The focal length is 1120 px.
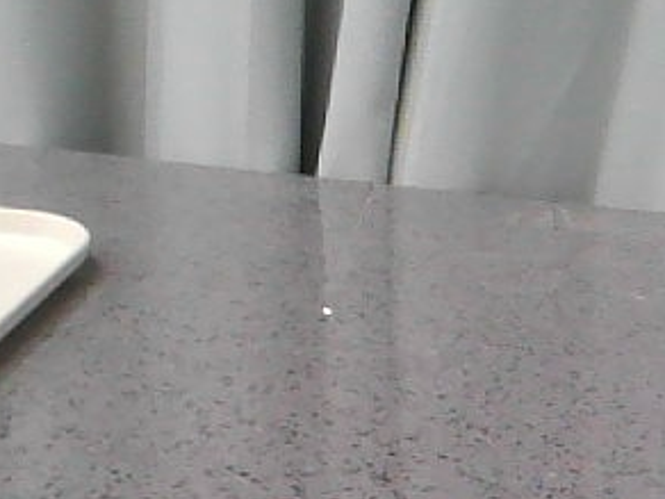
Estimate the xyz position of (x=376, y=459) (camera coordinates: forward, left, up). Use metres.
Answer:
(0.337, -0.013, -0.064)

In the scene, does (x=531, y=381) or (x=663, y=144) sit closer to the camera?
(x=531, y=381)

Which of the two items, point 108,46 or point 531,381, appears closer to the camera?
point 531,381

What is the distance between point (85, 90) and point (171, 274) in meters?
0.239

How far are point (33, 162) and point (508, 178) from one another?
0.871 feet

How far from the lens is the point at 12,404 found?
35.8 cm

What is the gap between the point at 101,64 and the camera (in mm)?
679

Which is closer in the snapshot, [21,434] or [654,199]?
[21,434]

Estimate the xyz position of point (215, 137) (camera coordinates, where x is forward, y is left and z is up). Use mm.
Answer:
(654, 67, 63)

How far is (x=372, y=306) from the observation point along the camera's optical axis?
45.6cm

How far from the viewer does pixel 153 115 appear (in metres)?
0.672

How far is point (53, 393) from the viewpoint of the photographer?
0.367 metres

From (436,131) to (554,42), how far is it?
82 millimetres

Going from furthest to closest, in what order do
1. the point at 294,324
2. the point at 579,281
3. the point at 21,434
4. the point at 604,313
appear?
the point at 579,281 > the point at 604,313 > the point at 294,324 > the point at 21,434

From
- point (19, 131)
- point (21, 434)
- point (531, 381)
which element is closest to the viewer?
point (21, 434)

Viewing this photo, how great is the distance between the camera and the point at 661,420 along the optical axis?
0.370 metres

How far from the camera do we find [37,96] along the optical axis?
663 mm

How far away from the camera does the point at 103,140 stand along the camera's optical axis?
69.2 cm

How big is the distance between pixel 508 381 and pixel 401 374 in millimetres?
38

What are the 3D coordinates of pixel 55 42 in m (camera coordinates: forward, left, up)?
(0.658, 0.155, 0.116)

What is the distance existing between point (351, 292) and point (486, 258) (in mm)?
84

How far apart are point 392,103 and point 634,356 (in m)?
0.255

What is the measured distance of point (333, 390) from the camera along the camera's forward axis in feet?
1.247
